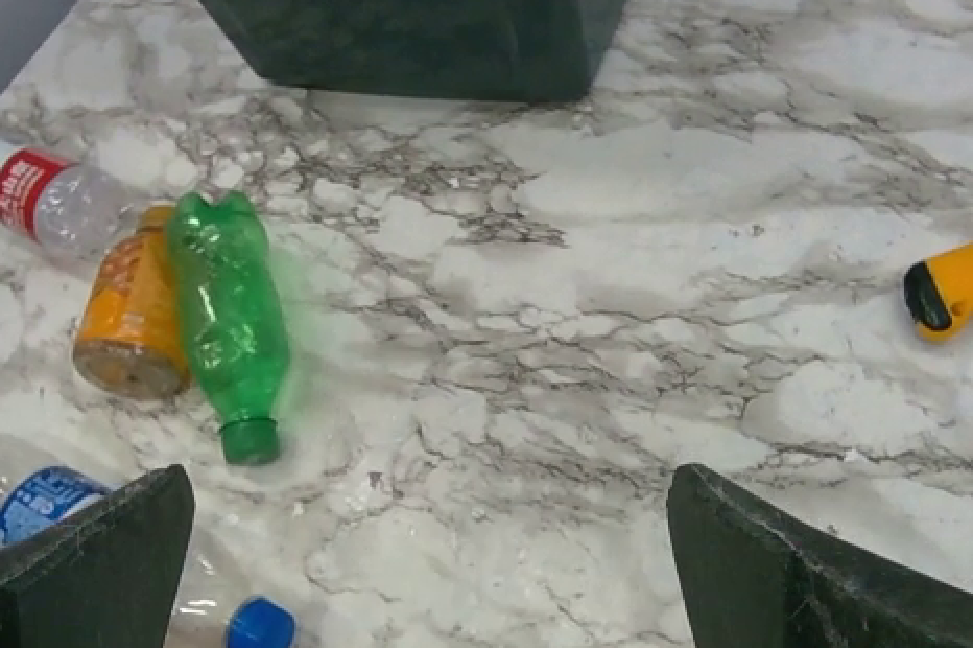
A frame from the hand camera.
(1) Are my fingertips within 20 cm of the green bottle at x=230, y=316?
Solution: No.
